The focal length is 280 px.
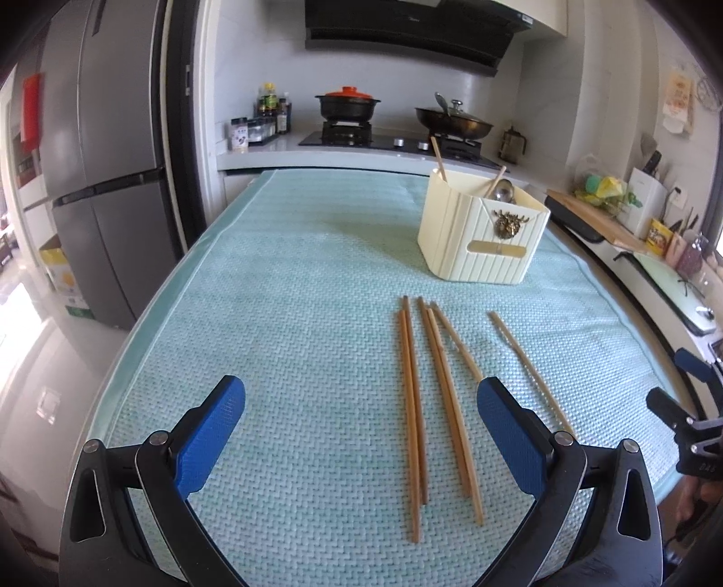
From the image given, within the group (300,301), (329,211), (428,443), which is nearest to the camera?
(428,443)

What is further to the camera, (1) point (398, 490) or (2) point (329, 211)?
(2) point (329, 211)

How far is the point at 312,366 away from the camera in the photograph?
247 millimetres

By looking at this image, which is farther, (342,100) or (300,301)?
(342,100)

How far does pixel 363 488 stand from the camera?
164mm

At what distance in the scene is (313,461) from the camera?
0.178m

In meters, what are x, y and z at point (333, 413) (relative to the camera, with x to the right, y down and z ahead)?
(-0.021, 0.092, 0.212)

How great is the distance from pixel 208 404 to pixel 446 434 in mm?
184

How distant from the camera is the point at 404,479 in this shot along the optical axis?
0.561ft

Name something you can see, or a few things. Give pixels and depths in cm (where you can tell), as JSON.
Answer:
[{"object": "cream utensil holder", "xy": [481, 246], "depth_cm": 33.2}, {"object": "fridge", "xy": [104, 181]}, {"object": "wok", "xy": [454, 122], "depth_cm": 80.7}, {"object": "red-lidded pot", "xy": [348, 106], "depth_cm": 82.3}, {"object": "teal mat", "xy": [294, 316], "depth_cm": 29.3}]

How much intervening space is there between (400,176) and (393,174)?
0.089 ft

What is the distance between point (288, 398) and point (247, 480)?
3.14 inches

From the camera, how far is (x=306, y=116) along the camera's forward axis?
1097 millimetres

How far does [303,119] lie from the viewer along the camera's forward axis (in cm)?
110.3

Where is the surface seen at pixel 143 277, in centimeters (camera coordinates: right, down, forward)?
(-88.8, -8.7, 89.4)

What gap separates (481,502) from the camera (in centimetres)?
15.1

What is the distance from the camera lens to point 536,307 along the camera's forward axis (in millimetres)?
338

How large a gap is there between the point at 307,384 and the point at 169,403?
13.0 centimetres
